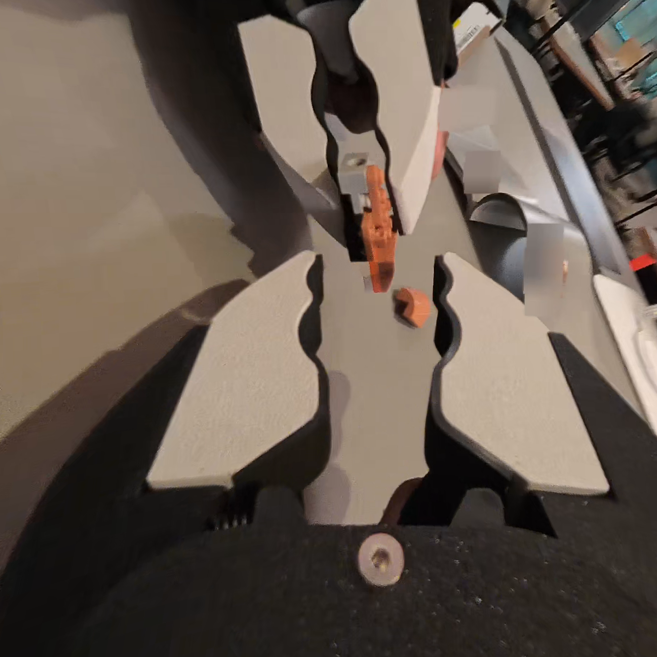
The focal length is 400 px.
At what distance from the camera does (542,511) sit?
60mm

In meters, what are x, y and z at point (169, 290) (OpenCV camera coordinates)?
(-0.060, -0.017, 0.163)

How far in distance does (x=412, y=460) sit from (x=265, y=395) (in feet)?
0.462

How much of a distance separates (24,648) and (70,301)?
112 mm

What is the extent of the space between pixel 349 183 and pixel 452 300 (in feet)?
0.186

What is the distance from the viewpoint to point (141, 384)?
85mm

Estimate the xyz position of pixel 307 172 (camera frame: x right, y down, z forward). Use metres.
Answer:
(-0.007, -0.060, 0.145)

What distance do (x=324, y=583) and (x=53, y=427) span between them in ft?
0.368

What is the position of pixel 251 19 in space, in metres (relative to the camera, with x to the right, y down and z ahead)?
(-0.028, -0.117, 0.141)

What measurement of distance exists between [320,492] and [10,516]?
0.308 ft

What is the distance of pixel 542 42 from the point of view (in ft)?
4.979

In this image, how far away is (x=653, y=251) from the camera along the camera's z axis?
4.460 ft

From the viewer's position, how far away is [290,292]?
0.107m

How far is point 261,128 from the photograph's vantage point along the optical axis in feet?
0.484

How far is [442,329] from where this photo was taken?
0.333 ft

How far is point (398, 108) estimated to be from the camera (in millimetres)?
136

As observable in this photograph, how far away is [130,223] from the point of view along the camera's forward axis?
0.163 m

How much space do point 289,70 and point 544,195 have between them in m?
0.426
